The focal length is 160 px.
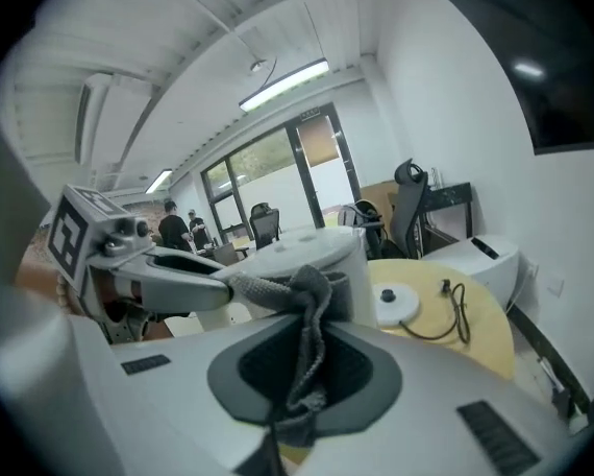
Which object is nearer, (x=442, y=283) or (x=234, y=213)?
(x=442, y=283)

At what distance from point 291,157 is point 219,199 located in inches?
81.63

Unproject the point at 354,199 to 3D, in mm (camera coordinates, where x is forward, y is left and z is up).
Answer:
(2566, -1007, 665)

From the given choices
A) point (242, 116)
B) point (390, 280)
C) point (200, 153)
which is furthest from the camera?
point (200, 153)

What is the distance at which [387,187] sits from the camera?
77.06 inches

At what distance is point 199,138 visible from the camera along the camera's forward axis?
8.289 ft

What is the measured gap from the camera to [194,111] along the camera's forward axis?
5.738 feet

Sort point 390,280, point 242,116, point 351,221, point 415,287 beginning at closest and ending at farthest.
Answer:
1. point 415,287
2. point 390,280
3. point 351,221
4. point 242,116

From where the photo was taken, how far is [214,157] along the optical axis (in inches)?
120.75

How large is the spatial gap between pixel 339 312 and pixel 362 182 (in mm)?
2516

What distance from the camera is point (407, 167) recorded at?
32.27 inches

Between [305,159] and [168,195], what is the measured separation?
397.3 centimetres

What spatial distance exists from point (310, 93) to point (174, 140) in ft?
8.331

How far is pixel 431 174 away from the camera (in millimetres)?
1214

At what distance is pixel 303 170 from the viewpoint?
8.847ft

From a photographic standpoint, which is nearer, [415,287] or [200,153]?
[415,287]

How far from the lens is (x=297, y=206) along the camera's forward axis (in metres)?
2.966

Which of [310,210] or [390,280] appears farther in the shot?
[310,210]

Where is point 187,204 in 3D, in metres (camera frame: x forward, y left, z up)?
(3.618, 2.888, 0.860)

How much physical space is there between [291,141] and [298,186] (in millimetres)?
856

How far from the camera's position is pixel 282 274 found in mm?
117

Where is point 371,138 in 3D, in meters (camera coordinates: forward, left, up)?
(1.943, -1.104, 1.500)

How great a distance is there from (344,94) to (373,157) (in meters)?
1.154
